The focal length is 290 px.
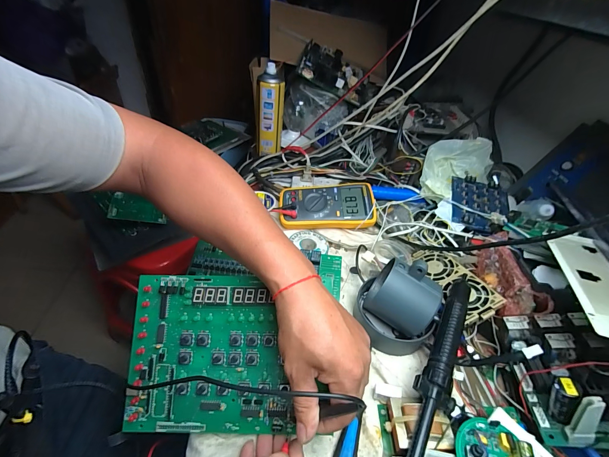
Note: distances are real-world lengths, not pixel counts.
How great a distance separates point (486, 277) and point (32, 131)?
0.54 m

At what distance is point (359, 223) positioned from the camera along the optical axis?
53.4 centimetres

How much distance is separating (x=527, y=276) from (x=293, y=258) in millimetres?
323

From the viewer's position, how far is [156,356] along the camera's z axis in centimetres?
31.6

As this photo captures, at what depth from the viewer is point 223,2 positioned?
1141 millimetres

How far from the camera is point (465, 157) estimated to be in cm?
59.1

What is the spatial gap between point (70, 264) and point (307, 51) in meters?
1.26

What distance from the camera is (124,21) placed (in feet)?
4.84

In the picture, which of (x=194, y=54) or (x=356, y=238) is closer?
(x=356, y=238)

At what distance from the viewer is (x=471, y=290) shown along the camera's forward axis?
40.9 cm

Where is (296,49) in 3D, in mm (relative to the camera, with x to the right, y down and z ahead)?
(-24, -548, 894)

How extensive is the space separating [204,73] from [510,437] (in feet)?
5.36

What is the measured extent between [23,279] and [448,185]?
153.5 centimetres

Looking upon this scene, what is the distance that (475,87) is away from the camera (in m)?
0.82

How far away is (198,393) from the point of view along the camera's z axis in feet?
1.01

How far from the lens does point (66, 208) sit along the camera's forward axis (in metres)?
1.42

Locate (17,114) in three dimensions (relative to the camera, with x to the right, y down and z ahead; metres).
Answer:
(-0.201, -0.080, 0.205)

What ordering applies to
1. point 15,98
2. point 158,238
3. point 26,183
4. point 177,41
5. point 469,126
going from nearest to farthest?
point 15,98
point 26,183
point 469,126
point 158,238
point 177,41

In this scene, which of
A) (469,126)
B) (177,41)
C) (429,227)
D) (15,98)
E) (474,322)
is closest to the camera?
(15,98)

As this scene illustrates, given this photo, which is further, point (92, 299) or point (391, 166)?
point (92, 299)

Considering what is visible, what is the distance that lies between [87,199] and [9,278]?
0.77m

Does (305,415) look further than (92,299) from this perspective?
No

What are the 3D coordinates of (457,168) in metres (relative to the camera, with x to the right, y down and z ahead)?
(0.313, -0.123, 0.596)
